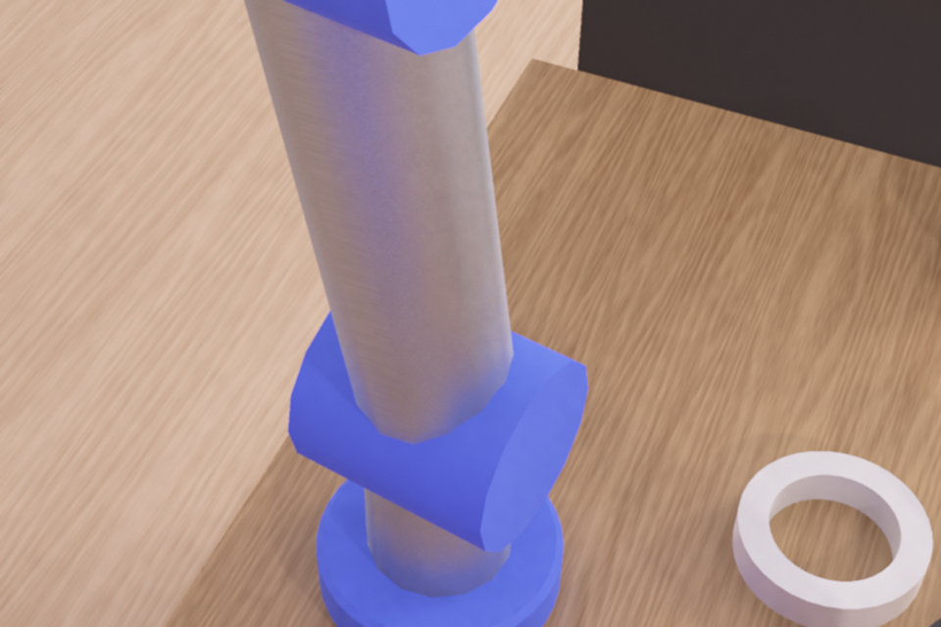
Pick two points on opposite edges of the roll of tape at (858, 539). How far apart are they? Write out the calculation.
Actual size: about 11.3 cm
Edge pixels: (733, 539), (931, 539)
Size in pixels = 931 - 733 = 198 px
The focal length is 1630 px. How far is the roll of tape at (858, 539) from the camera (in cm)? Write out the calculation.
Depth = focal length * actual size / size in pixels = 1630 * 11.3 / 198 = 93.0 cm
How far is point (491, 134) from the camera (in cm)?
121.4
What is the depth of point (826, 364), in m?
1.060
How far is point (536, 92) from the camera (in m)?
1.249
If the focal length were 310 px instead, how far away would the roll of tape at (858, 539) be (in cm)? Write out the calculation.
Depth = focal length * actual size / size in pixels = 310 * 11.3 / 198 = 17.7 cm
